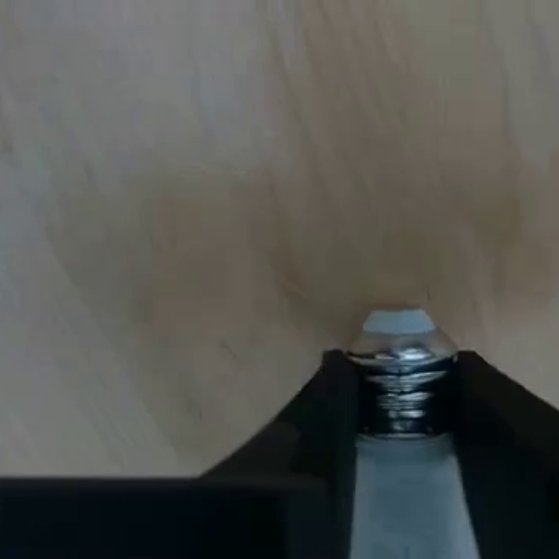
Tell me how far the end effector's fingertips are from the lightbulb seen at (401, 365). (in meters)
0.011
